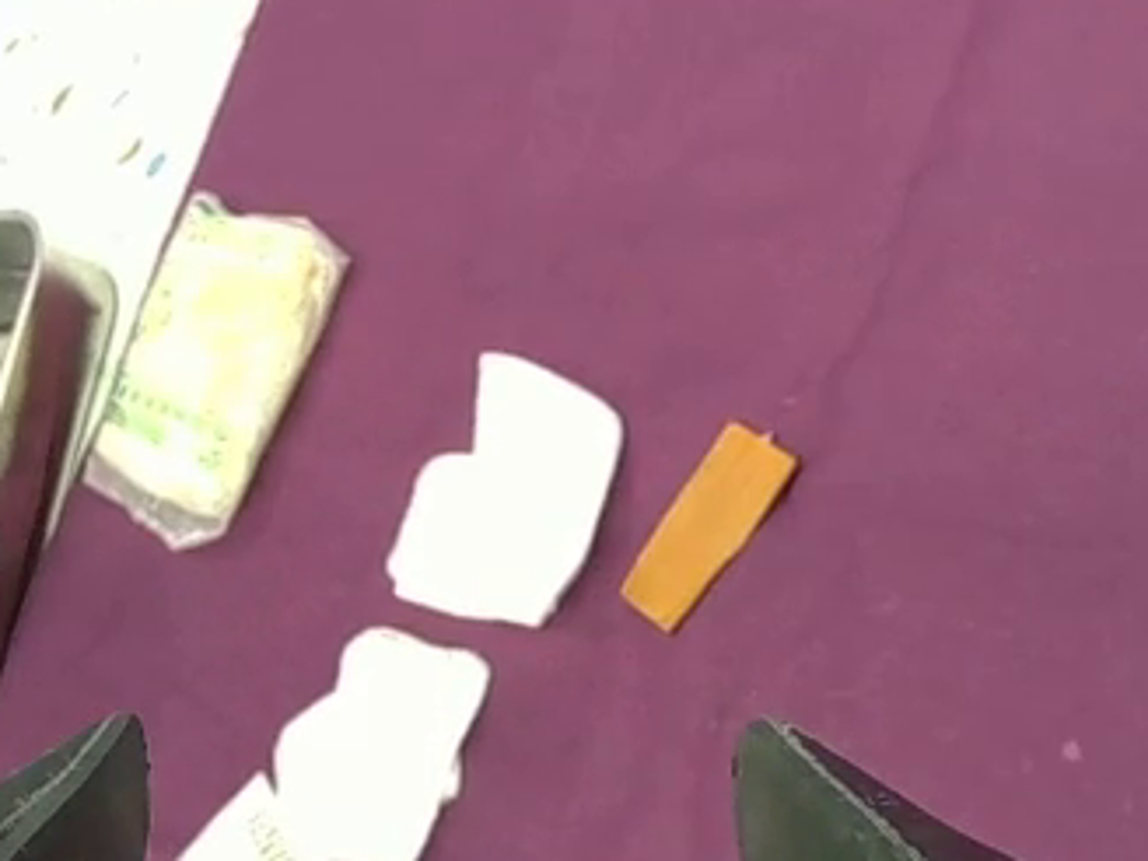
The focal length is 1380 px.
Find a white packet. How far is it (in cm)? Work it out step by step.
Pixel: (239, 295)
Edges: (140, 519), (275, 219)
Span in the image = √((275 − 140)² + (519 − 219)²) = 329 px
Physical span ≈ 11.7 cm
Distance = focal length × physical span / span in the image = 1380 × 11.7 / 329 = 49.1 cm
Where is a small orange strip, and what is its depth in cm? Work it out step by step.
Pixel: (740, 481)
Edges: (647, 619), (768, 438)
Span in the image = √((768 − 647)² + (619 − 438)²) = 218 px
Physical span ≈ 5.8 cm
Distance = focal length × physical span / span in the image = 1380 × 5.8 / 218 = 36.7 cm
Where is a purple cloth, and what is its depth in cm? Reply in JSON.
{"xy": [1027, 113], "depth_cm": 34.7}
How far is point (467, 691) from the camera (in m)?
0.405
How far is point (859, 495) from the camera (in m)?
0.350
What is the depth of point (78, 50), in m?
0.637
